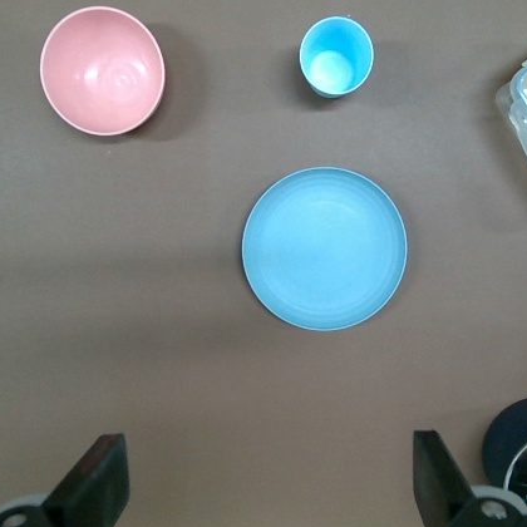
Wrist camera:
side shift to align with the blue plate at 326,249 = right 43 millimeters
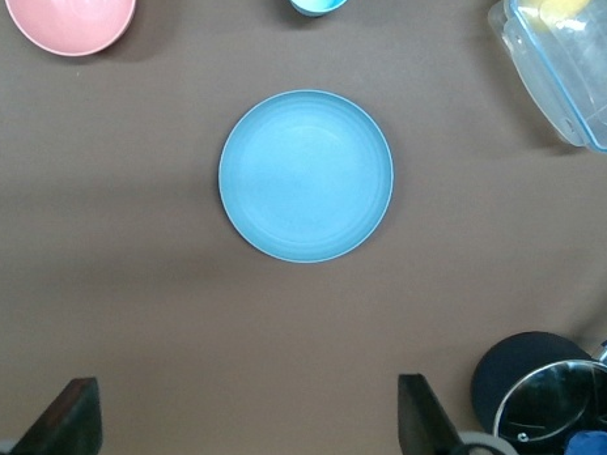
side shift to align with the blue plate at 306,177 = right 41 millimeters
